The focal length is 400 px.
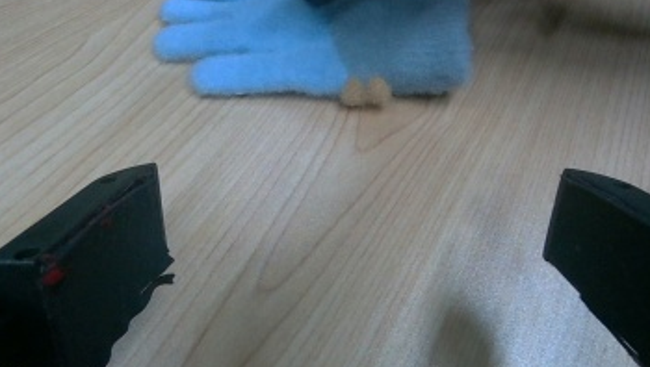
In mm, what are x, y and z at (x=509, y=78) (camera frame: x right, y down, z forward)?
(76, -43, 165)

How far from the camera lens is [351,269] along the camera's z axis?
0.383 feet

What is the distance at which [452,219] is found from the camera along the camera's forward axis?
0.127m

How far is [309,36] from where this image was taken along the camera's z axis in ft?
0.519

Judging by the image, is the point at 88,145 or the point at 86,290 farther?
the point at 88,145

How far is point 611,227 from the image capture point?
7.5cm

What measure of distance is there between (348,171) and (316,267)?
0.117 feet

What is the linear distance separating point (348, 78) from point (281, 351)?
3.85 inches

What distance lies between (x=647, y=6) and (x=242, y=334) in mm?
242

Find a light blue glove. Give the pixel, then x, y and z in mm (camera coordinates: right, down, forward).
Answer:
(314, 34), at (-4, -60, 158)

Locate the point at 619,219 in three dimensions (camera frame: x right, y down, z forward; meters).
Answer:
(0.053, 0.006, 0.073)

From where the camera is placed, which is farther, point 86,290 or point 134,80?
point 134,80

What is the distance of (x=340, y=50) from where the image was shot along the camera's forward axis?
0.507ft

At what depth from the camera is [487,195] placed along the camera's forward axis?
0.435 feet

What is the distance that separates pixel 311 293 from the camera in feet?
0.369

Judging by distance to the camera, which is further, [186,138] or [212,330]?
[186,138]

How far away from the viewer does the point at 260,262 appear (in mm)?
117

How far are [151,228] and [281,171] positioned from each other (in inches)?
2.35
